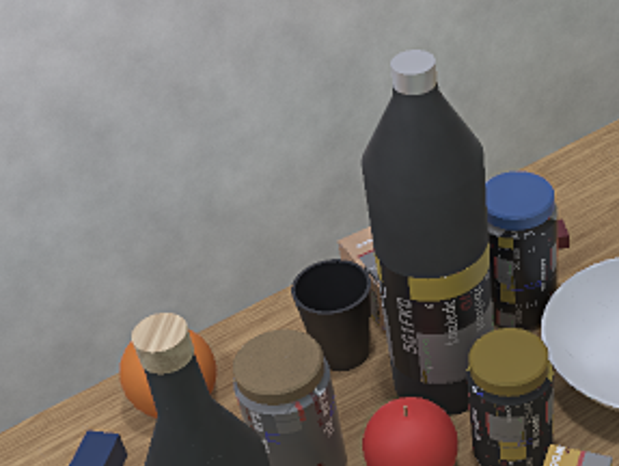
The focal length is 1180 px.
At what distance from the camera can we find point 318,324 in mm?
975

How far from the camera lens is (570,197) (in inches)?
45.36

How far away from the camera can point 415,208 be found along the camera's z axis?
82.2 cm

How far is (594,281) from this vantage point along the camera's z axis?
100.8 centimetres

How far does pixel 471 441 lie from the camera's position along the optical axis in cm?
93.7
